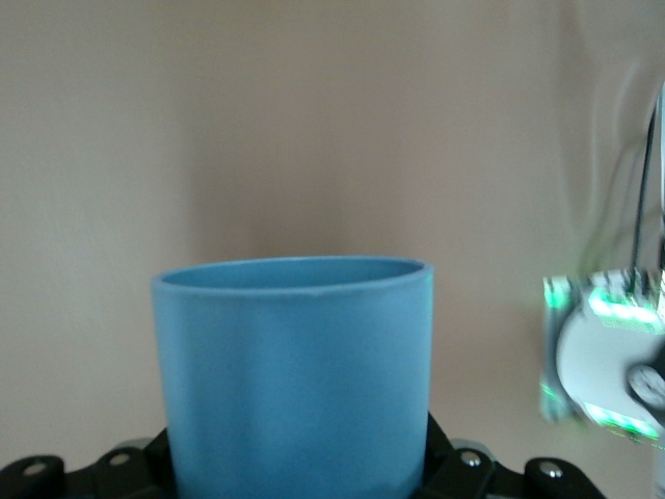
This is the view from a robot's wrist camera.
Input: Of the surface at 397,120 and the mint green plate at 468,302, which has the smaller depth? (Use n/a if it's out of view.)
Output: n/a
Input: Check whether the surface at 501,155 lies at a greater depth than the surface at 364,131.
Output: Yes
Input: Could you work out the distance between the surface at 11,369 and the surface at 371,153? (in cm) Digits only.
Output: 37.4
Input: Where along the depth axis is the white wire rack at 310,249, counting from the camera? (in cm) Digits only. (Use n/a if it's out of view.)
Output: n/a
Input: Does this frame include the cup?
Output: Yes
